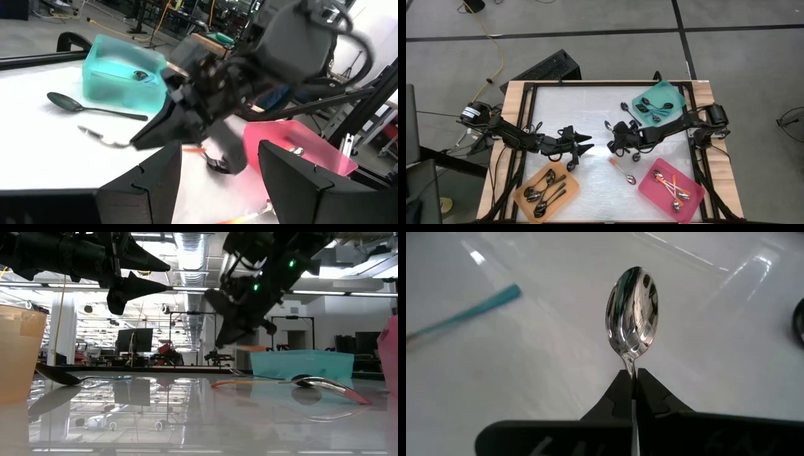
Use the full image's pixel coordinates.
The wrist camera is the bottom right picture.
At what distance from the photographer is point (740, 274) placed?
21.8 cm

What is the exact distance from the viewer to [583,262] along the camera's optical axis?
253mm

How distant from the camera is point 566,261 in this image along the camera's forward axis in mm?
256

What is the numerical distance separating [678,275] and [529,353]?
181mm

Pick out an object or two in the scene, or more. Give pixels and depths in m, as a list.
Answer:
- small shiny spoon [632,311]: 0.108 m

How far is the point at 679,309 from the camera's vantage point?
203 mm

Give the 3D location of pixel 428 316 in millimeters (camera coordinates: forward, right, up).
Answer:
(231, -207, 33)

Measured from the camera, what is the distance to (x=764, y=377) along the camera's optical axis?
0.162 metres

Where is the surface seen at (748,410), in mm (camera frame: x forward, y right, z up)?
(151, 107, -50)

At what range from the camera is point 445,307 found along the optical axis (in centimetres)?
23.6

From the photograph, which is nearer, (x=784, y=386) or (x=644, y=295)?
(x=644, y=295)

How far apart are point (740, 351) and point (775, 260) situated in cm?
13.1

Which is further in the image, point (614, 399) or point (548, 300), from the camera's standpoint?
point (548, 300)

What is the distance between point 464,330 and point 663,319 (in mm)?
211

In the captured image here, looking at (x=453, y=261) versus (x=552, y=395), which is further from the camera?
(x=453, y=261)

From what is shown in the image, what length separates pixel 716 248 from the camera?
9.51 inches

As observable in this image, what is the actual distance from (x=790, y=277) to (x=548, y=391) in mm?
269

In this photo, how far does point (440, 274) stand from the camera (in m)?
0.267
